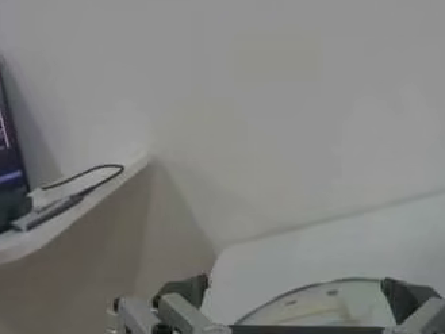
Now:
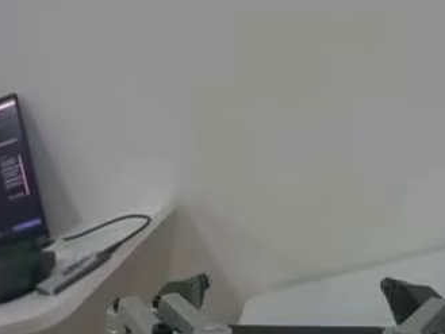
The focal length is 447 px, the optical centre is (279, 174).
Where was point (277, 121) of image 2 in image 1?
[249, 76]
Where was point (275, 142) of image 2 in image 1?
[246, 98]
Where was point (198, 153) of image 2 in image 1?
[172, 108]
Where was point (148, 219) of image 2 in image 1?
[121, 168]
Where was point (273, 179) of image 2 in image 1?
[245, 133]
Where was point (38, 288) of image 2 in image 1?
[13, 226]
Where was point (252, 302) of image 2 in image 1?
[226, 254]
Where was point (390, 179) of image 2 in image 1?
[357, 134]
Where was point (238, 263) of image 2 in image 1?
[213, 215]
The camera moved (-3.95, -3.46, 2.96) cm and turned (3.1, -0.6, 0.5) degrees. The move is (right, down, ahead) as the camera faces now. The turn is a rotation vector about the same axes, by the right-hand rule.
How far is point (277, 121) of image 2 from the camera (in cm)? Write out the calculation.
Same point in image 1: (249, 76)
Lens distortion: small
Without the rotation = (249, 76) rotated by (-3.1, 0.6, -0.5) degrees = (253, 101)
Parallax in x = 253 - 277 = -24 px
Pixels from centre = 253 - 279 = -26 px
Depth = (focal length · move right - pixels from centre · move ahead) / parallax = (447 · (-3.95) - (-26) · 2.96) / (-24) = (-1765.65 - (-76.96)) / (-24) = -1688.69 / (-24) = 70.4 cm
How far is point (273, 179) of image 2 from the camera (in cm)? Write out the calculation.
Same point in image 1: (245, 133)
Lens distortion: small
Without the rotation = (245, 133) rotated by (-3.1, 0.6, -0.5) degrees = (250, 158)
Parallax in x = 250 - 273 = -23 px
Pixels from centre = 250 - 279 = -29 px
Depth = (focal length · move right - pixels from centre · move ahead) / parallax = (447 · (-3.95) - (-29) · 2.96) / (-23) = (-1765.65 - (-85.84)) / (-23) = -1679.81 / (-23) = 73.0 cm
